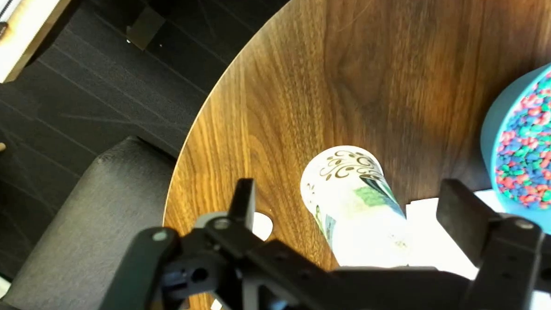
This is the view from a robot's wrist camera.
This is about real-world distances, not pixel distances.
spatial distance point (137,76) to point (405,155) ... 47.8 inches
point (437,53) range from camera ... 12.5 inches
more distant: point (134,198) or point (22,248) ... point (22,248)
